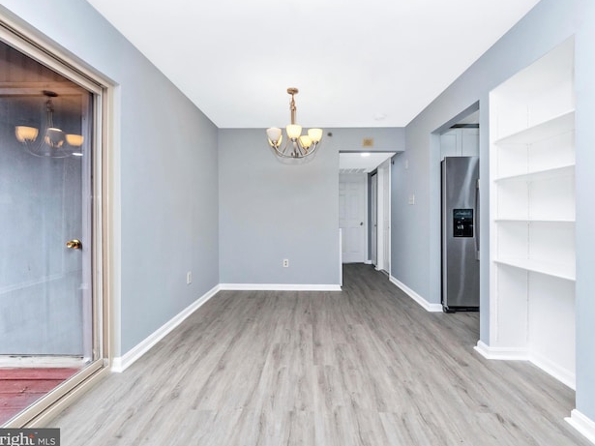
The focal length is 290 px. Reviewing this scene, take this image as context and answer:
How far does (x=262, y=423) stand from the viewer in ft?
5.39

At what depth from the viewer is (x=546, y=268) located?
2053 mm

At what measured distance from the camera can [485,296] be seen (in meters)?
2.51

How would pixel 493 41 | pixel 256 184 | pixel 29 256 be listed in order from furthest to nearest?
pixel 256 184 → pixel 493 41 → pixel 29 256

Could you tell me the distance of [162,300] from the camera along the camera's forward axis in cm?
281

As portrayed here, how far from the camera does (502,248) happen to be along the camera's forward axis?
2397 mm

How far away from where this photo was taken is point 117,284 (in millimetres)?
2183

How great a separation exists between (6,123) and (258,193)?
10.0 ft

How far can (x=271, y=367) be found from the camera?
226 cm

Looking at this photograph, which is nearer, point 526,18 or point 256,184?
point 526,18

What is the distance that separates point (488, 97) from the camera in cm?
242

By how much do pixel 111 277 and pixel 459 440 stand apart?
2.42 meters

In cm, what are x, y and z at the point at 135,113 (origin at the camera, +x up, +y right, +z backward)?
(89, -132, -236)

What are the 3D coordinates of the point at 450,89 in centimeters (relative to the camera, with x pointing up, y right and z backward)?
(140, 160, -307)

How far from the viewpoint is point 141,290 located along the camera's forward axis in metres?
2.46

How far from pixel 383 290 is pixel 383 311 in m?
1.02

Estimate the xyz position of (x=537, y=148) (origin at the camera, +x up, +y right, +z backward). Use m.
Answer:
(0.58, 1.87, -2.29)

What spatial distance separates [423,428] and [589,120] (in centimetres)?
187

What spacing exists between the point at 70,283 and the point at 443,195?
12.4 ft

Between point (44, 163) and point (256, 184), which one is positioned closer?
point (44, 163)

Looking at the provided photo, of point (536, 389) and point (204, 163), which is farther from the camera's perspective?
point (204, 163)

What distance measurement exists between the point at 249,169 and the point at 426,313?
316 cm

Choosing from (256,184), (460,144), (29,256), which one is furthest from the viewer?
(256,184)
